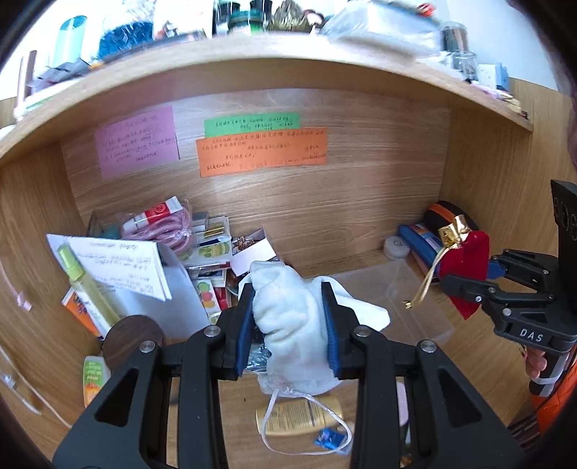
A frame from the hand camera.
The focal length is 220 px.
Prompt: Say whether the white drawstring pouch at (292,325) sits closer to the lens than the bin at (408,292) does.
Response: yes

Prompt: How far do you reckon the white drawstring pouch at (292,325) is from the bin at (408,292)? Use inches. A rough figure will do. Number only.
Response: 12

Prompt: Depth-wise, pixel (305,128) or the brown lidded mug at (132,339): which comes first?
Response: brown lidded mug at (132,339)

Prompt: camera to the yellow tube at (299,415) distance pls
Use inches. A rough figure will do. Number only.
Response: 8

